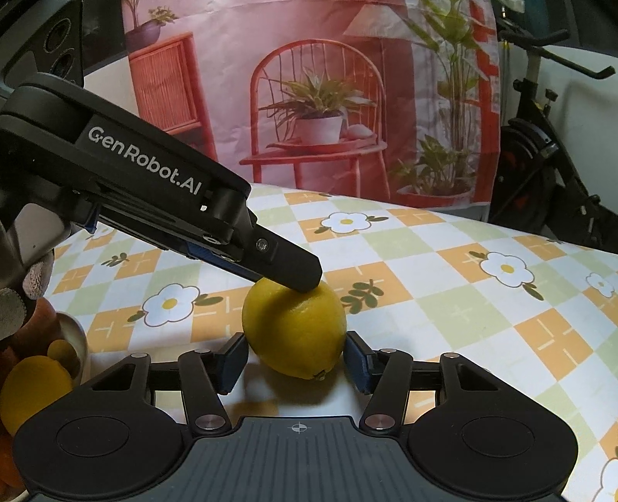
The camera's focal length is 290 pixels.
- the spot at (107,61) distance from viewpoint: 75.4 centimeters.
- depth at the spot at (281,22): 57.2 centimeters.
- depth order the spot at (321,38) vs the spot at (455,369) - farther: The spot at (321,38).
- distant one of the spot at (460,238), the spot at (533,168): The spot at (533,168).
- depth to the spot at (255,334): 12.8 centimeters.
